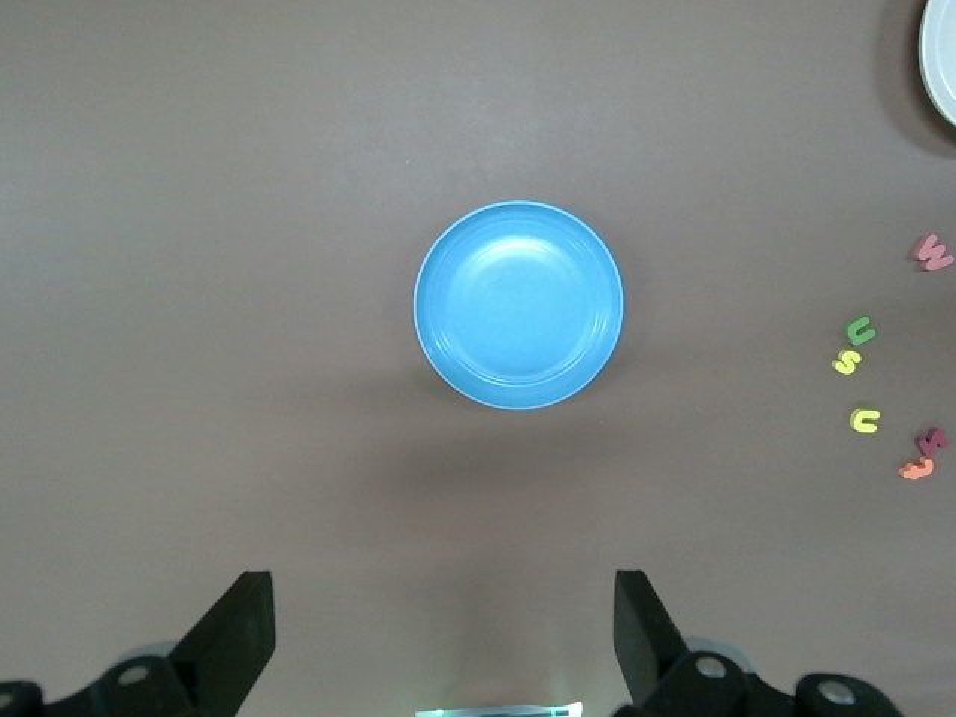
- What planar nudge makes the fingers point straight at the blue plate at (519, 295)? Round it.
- 4cm to the right, then 9cm up
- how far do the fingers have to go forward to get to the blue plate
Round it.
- 41cm
